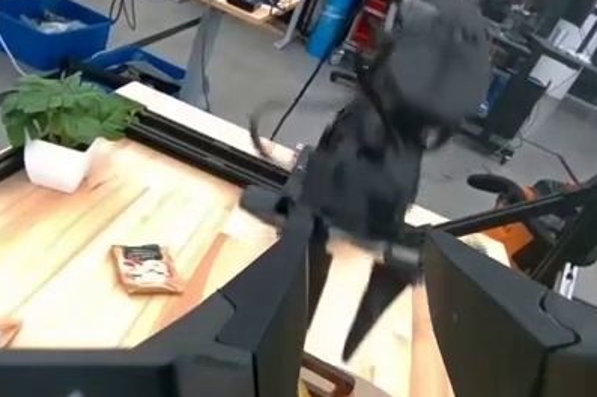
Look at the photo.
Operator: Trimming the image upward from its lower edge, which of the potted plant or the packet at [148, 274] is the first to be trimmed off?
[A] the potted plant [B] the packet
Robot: [B]
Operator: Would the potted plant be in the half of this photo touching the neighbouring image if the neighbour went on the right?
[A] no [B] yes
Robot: [A]
